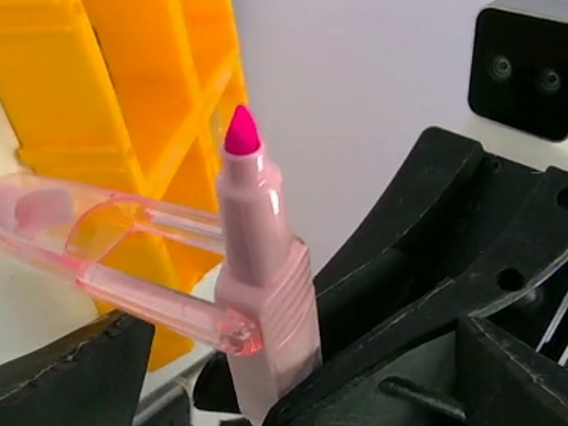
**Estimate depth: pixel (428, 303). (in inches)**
Around 6.0 in.

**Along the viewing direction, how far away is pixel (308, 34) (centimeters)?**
Around 78.8 cm.

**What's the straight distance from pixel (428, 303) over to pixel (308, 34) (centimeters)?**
Around 68.4 cm.

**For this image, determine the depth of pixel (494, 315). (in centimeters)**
Around 16.3 cm.

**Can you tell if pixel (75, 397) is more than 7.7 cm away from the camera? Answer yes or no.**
Yes.

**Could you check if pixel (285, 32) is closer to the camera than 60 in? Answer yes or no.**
Yes.

